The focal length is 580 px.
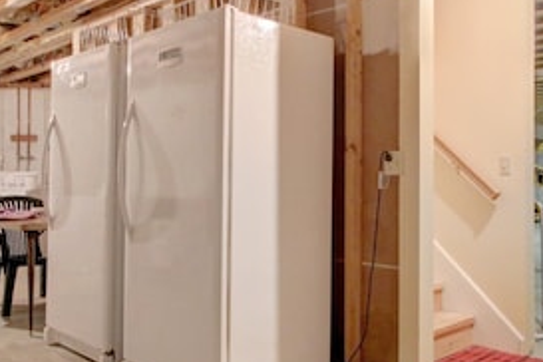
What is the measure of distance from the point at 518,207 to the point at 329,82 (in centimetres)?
156

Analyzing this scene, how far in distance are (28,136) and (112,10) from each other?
460cm

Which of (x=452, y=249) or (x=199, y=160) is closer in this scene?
(x=199, y=160)

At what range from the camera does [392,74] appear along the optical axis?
301 cm

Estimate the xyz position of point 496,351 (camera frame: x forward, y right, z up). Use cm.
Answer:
(370, 145, -110)

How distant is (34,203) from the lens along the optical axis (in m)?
6.50

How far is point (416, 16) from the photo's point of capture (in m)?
2.82

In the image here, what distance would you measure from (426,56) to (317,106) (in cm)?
62

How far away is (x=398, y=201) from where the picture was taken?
2937 millimetres

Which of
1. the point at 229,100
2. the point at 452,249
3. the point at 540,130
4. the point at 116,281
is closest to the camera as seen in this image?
the point at 229,100

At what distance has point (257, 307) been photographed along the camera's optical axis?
2785 millimetres

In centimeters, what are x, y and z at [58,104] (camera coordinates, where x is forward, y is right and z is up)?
(387, -141, 51)

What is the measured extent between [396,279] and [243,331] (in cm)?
84

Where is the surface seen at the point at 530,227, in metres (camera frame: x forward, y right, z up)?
(3.69, 1.67, -0.30)

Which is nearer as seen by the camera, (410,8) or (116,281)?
(410,8)

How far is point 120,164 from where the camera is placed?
3.39 m

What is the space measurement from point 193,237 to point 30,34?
3989mm

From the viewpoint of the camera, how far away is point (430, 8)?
9.41 feet

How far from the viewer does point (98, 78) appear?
348 centimetres

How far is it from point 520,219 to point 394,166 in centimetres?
131

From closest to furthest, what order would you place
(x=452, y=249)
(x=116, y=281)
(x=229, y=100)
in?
(x=229, y=100)
(x=116, y=281)
(x=452, y=249)

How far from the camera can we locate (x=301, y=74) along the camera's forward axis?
118 inches

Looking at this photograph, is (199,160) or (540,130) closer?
(199,160)
